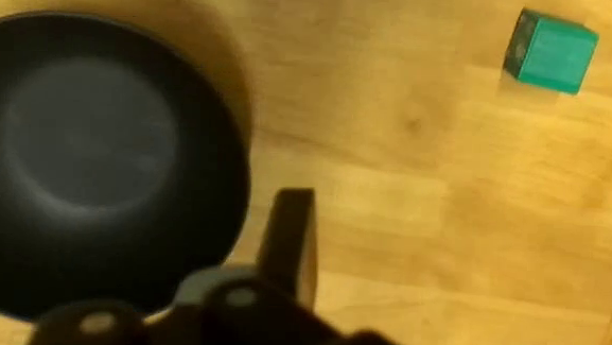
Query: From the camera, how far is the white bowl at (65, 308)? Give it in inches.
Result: This image doesn't seem to have a white bowl in it.
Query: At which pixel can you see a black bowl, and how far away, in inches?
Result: (89, 141), 17.6 inches
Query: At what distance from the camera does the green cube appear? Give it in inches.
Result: From where the picture was taken, the green cube is about 16.8 inches away.
